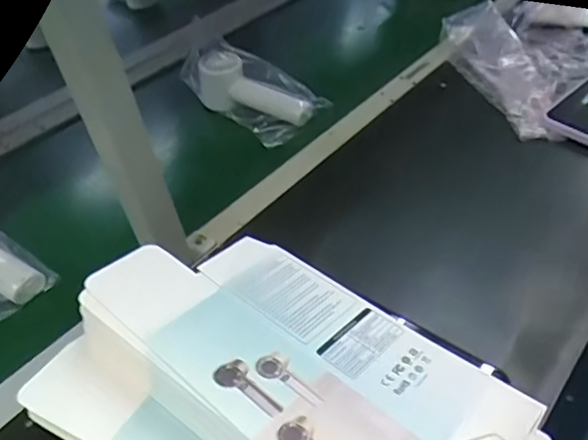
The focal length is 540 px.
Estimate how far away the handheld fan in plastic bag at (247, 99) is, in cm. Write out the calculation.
Opposite edges: (190, 52), (302, 126)
Physical size: about 17.8 cm
Apparent size = sqrt((302 - 190)^2 + (126 - 52)^2) = 134 px
Distance = focal length * physical size / apparent size = 540 * 17.8 / 134 = 71.7 cm
